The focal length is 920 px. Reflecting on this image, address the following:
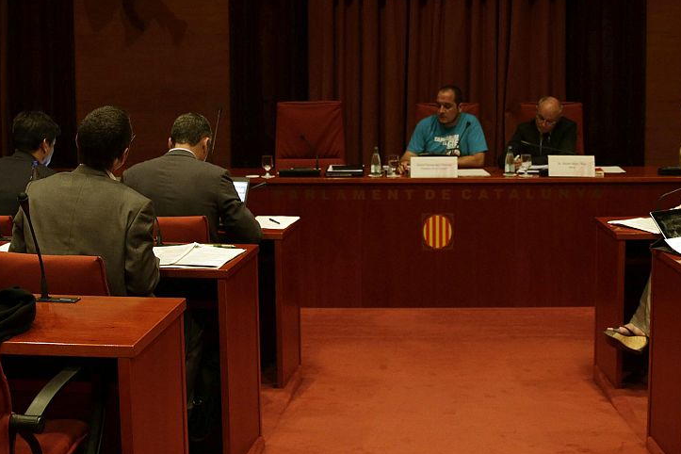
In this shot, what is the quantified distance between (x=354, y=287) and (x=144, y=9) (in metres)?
2.76

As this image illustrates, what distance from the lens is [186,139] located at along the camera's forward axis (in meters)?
3.70

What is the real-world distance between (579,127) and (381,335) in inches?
90.7

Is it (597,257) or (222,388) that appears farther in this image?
(597,257)

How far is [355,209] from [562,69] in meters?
2.81

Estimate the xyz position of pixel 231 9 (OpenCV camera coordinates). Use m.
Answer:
(-0.77, -1.54, 6.50)

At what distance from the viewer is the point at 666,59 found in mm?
6284

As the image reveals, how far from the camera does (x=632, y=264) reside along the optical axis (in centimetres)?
379

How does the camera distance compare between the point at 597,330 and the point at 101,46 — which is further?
the point at 101,46

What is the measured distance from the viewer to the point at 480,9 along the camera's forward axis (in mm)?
6980

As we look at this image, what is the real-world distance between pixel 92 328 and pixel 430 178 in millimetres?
3050

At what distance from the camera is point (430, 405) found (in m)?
3.67

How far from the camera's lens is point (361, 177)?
199 inches

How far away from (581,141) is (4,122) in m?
4.28

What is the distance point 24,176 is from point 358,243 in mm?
1808

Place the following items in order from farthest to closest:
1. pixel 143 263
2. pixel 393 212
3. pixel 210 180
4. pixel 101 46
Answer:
pixel 101 46 > pixel 393 212 > pixel 210 180 > pixel 143 263

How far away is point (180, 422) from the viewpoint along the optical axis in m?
2.37

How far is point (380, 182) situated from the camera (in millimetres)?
4958

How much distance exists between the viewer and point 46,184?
9.10ft

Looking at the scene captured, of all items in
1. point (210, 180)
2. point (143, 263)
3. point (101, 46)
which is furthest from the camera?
point (101, 46)

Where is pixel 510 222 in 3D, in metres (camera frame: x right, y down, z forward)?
(0.92, -0.02, 4.95)

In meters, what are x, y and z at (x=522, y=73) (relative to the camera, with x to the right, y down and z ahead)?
(1.42, -1.19, 7.01)

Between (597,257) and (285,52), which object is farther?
(285,52)
